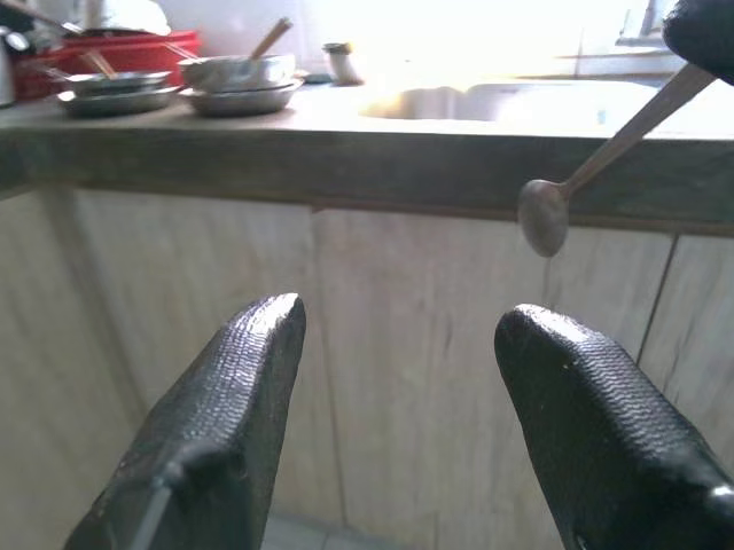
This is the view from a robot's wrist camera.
Estimate the camera's range to the spot at column 373, row 378.
Options: 134.5 cm | 32.9 cm | 66.5 cm | 16.3 cm
66.5 cm
Identify the one closer to the camera: the spot at column 423, row 262 or the spot at column 233, row 418.
Options: the spot at column 233, row 418 | the spot at column 423, row 262
the spot at column 233, row 418
in the picture how much farther away the spot at column 481, row 21 is than the spot at column 408, row 312
Options: 14.0 cm | 130.3 cm | 61.9 cm | 29.4 cm
29.4 cm
